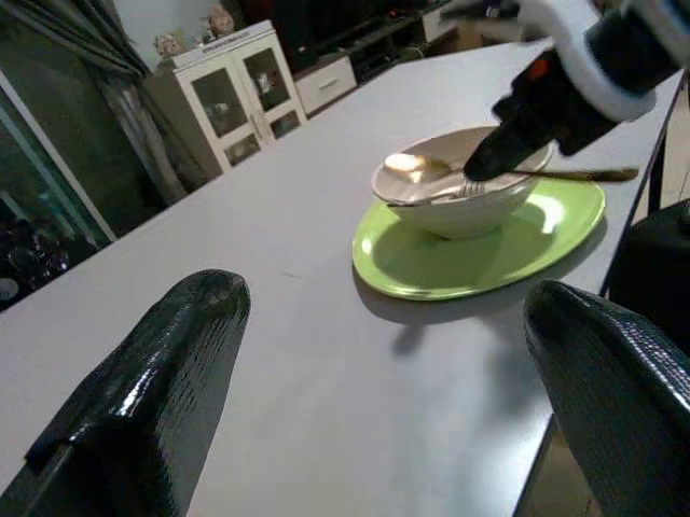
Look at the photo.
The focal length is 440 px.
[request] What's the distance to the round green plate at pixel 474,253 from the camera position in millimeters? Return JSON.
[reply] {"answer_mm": 363}
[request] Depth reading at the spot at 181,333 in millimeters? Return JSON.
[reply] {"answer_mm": 69}
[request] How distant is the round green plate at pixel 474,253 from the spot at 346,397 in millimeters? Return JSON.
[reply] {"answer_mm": 162}
